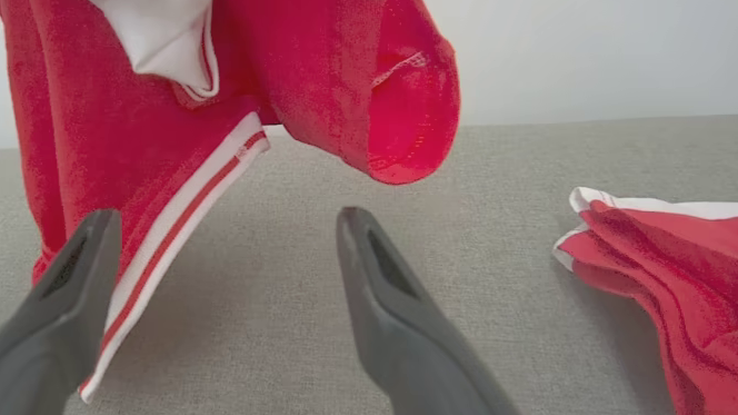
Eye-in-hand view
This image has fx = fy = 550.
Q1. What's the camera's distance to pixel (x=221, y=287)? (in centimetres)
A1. 32.4

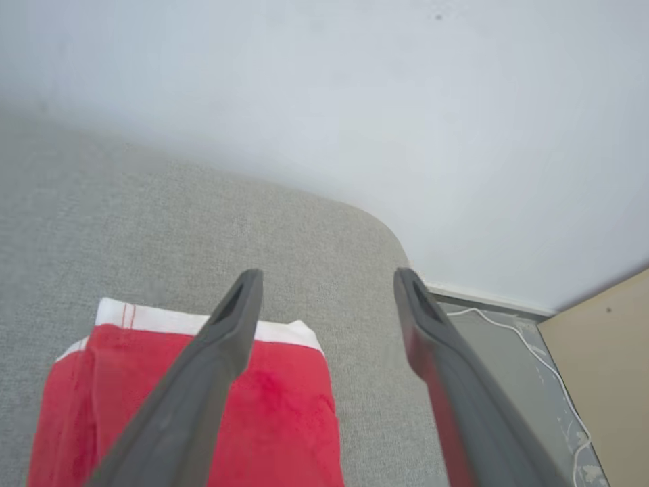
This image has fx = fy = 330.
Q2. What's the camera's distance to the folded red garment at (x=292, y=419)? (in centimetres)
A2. 20.2

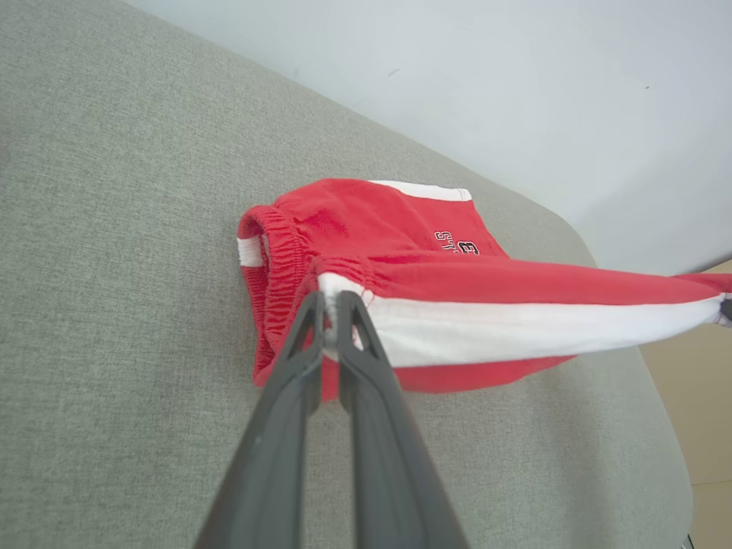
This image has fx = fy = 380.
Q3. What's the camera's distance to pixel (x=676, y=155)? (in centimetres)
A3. 77.1

